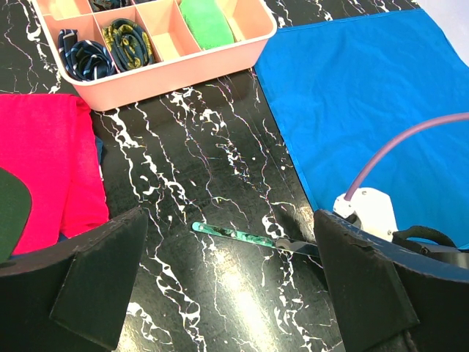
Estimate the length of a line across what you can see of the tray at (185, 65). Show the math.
Actual size ≈ 28.9 cm
Opposite edges: (53, 55), (259, 55)
Size in the image = 259 − 53 = 206 px
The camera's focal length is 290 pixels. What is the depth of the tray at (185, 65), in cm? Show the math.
Distance = focal length × actual size / size in the image = 290 × 28.9 / 206 = 40.7 cm
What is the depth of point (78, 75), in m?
0.365
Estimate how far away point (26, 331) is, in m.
0.064
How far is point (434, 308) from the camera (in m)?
0.062
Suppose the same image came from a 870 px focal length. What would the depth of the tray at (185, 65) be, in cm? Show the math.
Distance = focal length × actual size / size in the image = 870 × 28.9 / 206 = 122.1 cm
